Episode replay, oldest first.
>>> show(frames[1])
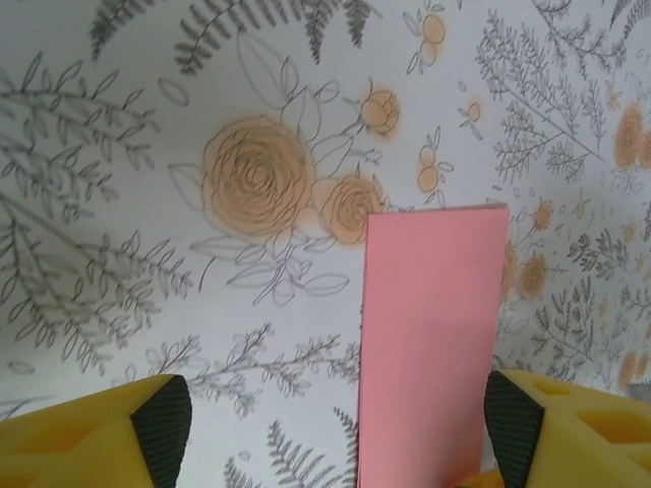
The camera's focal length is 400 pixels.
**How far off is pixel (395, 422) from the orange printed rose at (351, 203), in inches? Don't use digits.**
four inches

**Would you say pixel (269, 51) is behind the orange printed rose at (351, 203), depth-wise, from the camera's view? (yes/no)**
no

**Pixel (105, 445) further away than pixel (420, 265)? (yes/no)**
no

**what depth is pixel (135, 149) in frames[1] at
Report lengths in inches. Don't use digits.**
four inches

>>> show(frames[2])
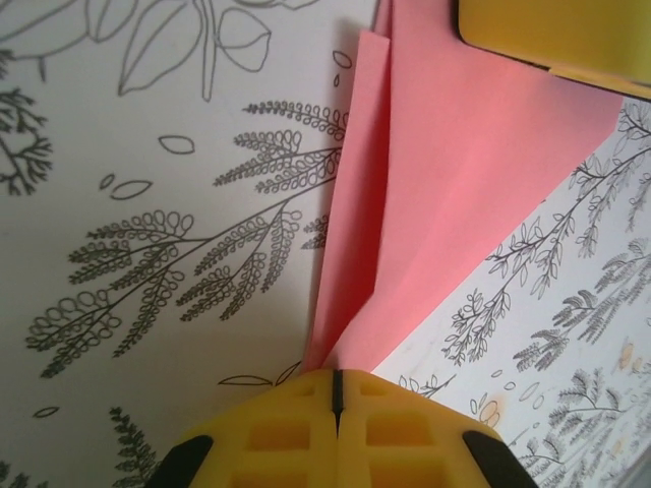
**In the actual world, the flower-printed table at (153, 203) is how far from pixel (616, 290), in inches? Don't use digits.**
seven inches

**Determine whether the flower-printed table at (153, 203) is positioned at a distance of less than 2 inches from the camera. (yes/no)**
no

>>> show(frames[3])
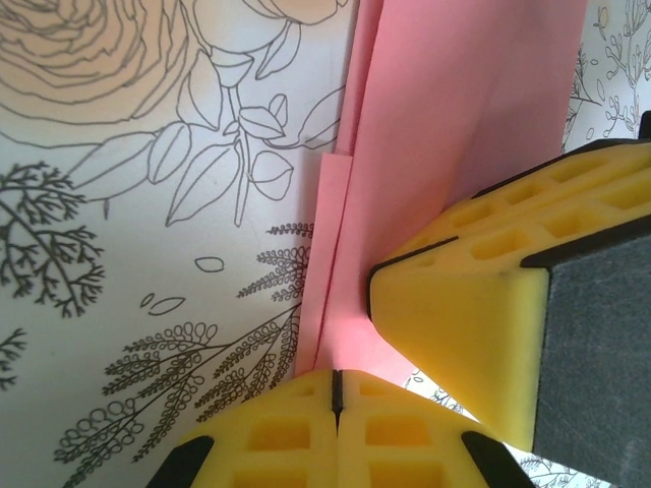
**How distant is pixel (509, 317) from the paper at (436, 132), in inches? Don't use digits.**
two inches

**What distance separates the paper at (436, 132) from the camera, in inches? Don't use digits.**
four inches

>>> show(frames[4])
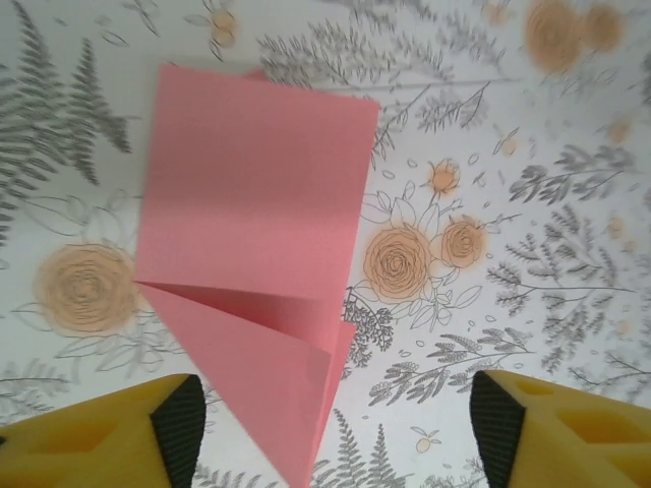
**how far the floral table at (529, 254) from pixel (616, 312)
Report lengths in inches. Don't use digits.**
three inches

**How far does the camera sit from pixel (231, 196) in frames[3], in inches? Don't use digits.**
three inches

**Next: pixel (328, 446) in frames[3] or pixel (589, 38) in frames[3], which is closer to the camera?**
pixel (328, 446) in frames[3]

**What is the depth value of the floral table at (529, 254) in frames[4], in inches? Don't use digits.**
nine inches

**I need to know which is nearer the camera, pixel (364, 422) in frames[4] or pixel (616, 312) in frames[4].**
pixel (364, 422) in frames[4]

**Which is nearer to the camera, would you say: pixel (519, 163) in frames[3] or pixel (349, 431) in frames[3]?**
pixel (349, 431) in frames[3]

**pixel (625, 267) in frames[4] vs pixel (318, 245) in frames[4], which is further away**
pixel (625, 267) in frames[4]

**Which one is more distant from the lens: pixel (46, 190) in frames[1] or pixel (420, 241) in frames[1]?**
pixel (420, 241) in frames[1]

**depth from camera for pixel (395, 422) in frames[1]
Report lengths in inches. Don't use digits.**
eight inches

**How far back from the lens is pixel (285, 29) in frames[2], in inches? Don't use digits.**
three inches

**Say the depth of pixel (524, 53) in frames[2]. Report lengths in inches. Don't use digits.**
three inches

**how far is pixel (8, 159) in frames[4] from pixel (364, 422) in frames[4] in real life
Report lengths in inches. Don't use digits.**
eight inches

